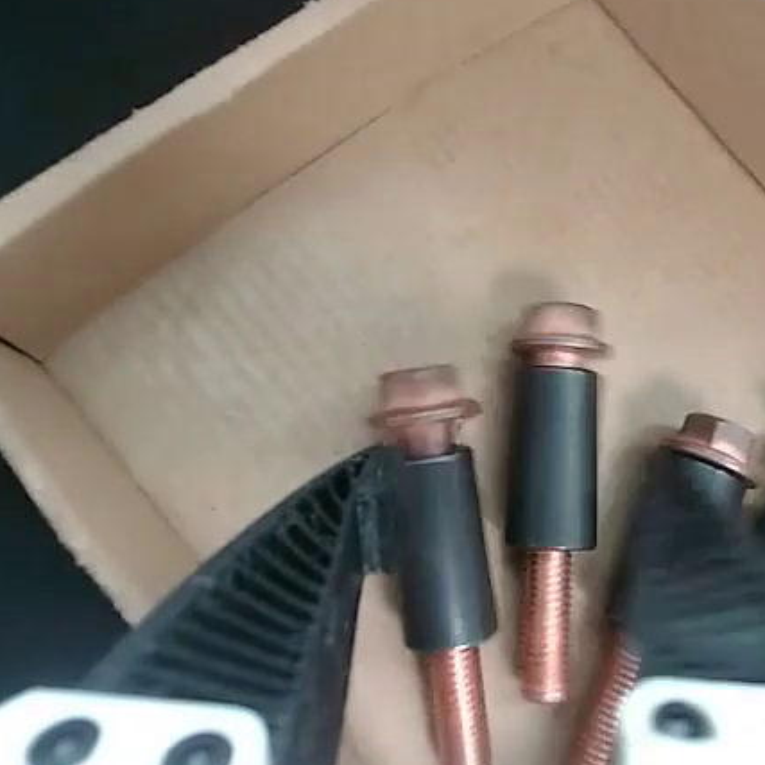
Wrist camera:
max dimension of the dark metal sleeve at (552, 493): 35 millimeters.
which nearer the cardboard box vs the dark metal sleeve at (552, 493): The dark metal sleeve.
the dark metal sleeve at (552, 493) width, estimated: 17 millimeters.
